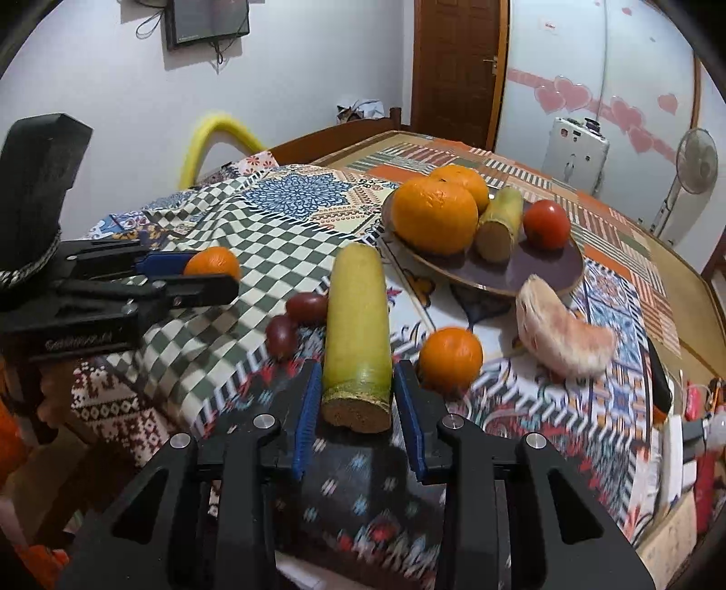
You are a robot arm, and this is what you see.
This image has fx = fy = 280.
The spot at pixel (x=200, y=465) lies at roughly 6.2 centimeters from the camera.
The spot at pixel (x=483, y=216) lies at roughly 20.2 centimeters from the camera.
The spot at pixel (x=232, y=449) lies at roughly 6.4 centimeters from the camera.
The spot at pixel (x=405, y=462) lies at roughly 11.7 centimeters from the camera.
